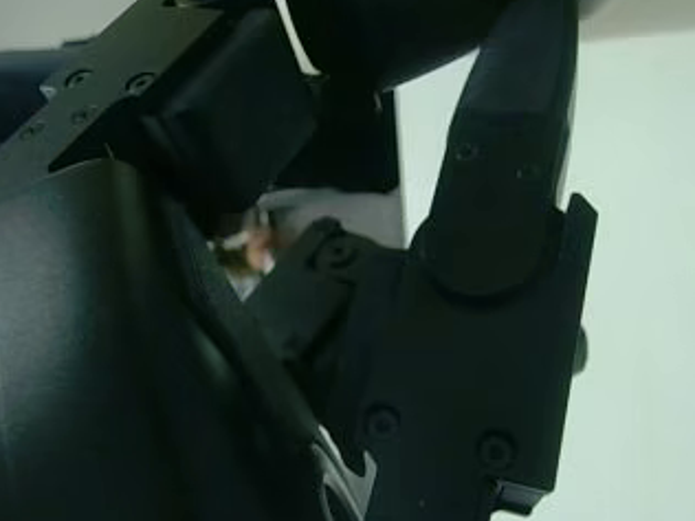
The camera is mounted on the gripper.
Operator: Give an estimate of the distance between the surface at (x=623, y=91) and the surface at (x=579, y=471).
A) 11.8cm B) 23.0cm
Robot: B)
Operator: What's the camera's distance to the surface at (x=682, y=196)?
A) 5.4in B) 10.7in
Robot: B)
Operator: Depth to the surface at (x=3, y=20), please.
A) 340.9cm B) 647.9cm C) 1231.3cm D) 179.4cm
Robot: A)
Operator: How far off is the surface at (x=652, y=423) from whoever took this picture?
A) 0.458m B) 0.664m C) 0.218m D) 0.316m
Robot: D)
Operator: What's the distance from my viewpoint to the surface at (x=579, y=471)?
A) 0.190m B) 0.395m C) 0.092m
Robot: B)
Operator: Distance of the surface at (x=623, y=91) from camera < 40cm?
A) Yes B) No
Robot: A)
